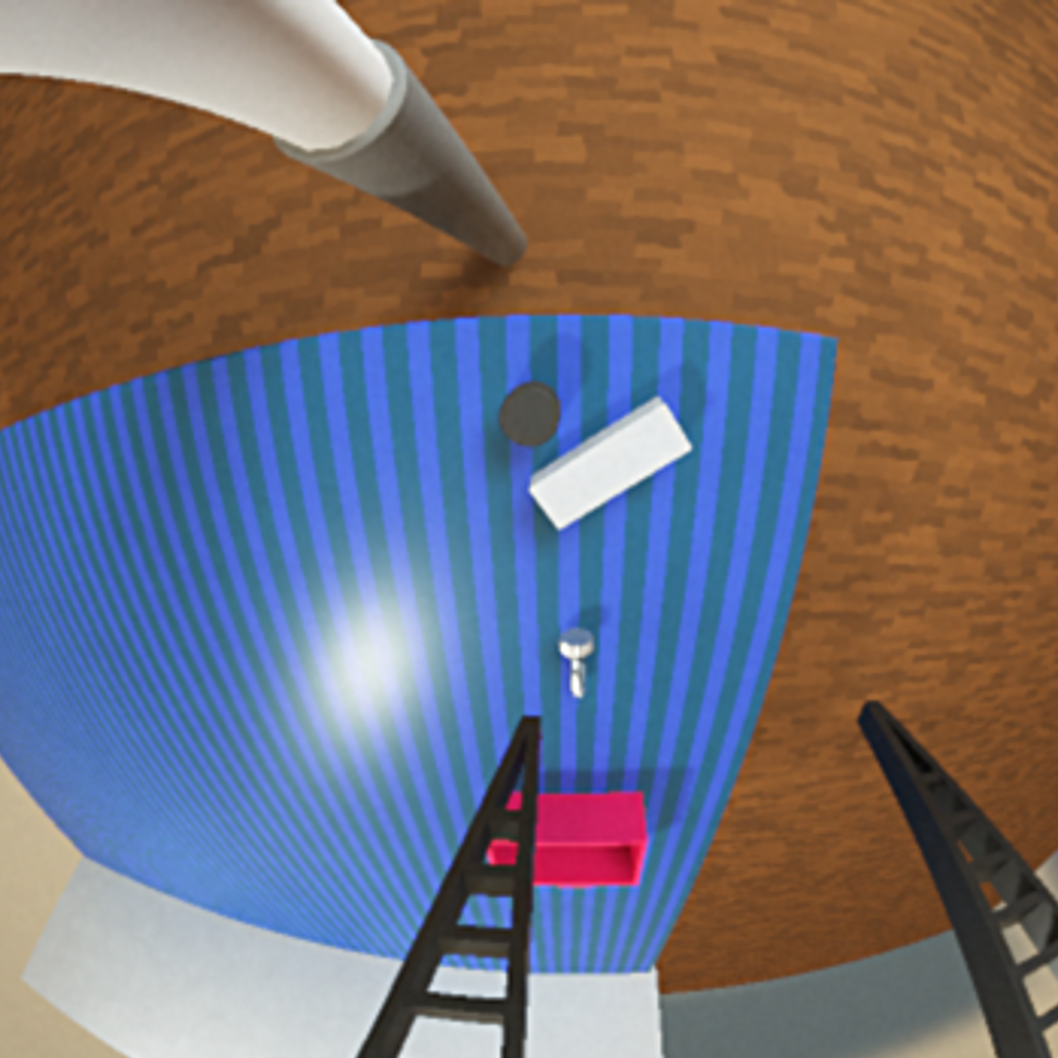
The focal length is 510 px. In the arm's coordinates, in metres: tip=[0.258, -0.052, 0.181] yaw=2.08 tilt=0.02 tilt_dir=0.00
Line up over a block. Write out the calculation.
Block: pixel (607, 462)
Spot straight below the gripper: (633, 469)
Gap right in the picture ≈ -0.015 m
Gap up in the picture ≈ 0.005 m
Picture right, in the arm's axes = (cos(yaw), sin(yaw)) = (cos(2.08), sin(2.08)) = (-0.487, 0.873)
Picture up, in the arm's axes = (-sin(yaw), cos(yaw)) = (-0.873, -0.487)
Move = gap right × picture right + gap up × picture up = -0.015 × (-0.487, 0.873) + 0.005 × (-0.873, -0.487) = (0.003, -0.016) m
New position = tip + move = (0.258, -0.052) + (0.003, -0.016) = (0.261, -0.068) m
Distance to move = √(0.003² + (-0.016)²) = 0.016 m
Lined up already (within 0.02 m)? 0.016 < 0.02, so yes
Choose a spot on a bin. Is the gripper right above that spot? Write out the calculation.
Bin: pixel (583, 829)
Spot straight below the gripper: (633, 469)
Gap right in the picture ≈ -0.023 m
Gap up in the picture ≈ -0.335 m
Picture right, in the arm's axes = (cos(yaw), sin(yaw)) = (cos(2.08), sin(2.08)) = (-0.487, 0.873)
Picture up, in the arm's axes = (-sin(yaw), cos(yaw)) = (-0.873, -0.487)
Move = gap right × picture right + gap up × picture up = -0.023 × (-0.487, 0.873) + (-0.335) × (-0.873, -0.487) = (0.304, 0.143) m
New position = tip + move = (0.258, -0.052) + (0.304, 0.143) = (0.562, 0.091) m
Distance to move = √(0.304² + 0.143²) = 0.336 m
Lined up (within 0.02 m)? 0.336 ≥ 0.02, so no
